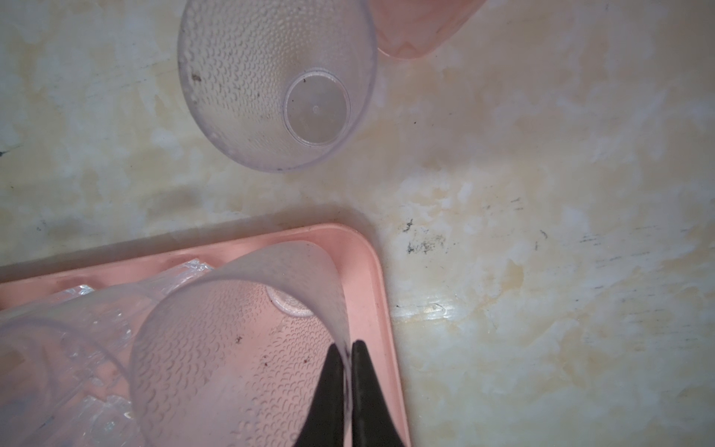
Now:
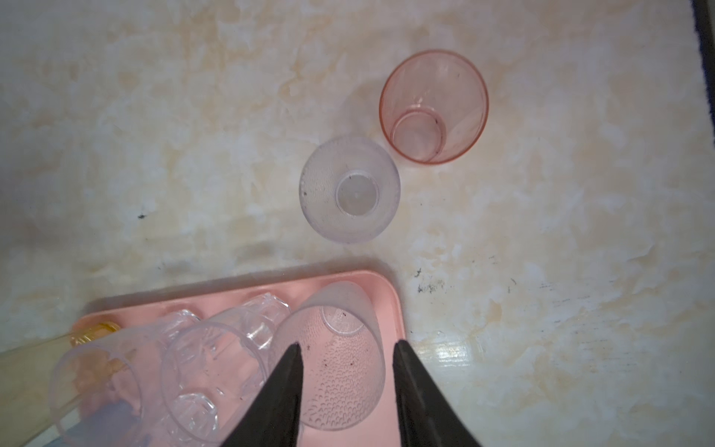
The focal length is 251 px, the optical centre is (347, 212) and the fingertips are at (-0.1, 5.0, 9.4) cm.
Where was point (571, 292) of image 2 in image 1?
[624, 247]
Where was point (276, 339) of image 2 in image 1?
[146, 337]
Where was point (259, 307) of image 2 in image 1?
[172, 281]
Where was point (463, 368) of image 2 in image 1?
[465, 350]
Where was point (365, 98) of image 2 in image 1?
out of view
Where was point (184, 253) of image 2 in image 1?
[70, 206]
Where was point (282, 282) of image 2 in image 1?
[213, 245]
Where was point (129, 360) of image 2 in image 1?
out of view
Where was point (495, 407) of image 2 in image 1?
[504, 395]
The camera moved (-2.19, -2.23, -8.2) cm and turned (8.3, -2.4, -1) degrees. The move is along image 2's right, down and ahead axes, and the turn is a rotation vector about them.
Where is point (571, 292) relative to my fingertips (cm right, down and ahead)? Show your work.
Same point in image 1: (624, 247)
Lens distortion: small
With the camera's turn undone = (624, 247) rotated by (-8.3, 2.4, 1) degrees = (658, 293)
Shift in x = 658 - 571 = 87 px
Pixels from centre = 658 - 347 = 311 px
Depth = (focal length × move right - pixels from centre × move ahead) / shift = (251 × (-2.19) - 311 × (-8.2)) / 87 = (-549.69 - (-2550.2)) / 87 = 2000.51 / 87 = 23.0 cm
Right of the camera ≈ 20.7 cm
Down from the camera ≈ 6.9 cm
From the fingertips = (right, down, depth) - fingertips = (20.7, 6.9, 23.0) - (-0.1, 5.0, 9.4) = (20.8, 1.9, 13.6) cm
Would the fingertips close on that exact spot? no
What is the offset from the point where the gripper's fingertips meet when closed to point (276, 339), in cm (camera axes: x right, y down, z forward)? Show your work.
Same point in image 1: (146, 337)
Lens distortion: small
With the camera's turn undone = (146, 337) rotated by (-8.3, 2.4, 1) degrees = (144, 377)
Shift in x = 144 - 276 = -132 px
Pixels from centre = 144 - 347 = -203 px
Depth = (focal length × move right - pixels from centre × move ahead) / shift = (251 × (-2.19) - (-203) × (-8.2)) / (-132) = (-549.69 - 1664.6) / (-132) = -2214.29 / (-132) = 16.8 cm
Right of the camera ≈ -4.7 cm
Down from the camera ≈ 7.9 cm
From the fingertips = (right, down, depth) - fingertips = (-4.7, 7.9, 16.8) - (-0.1, 5.0, 9.4) = (-4.6, 2.9, 7.4) cm
Would the fingertips close on that exact spot? no
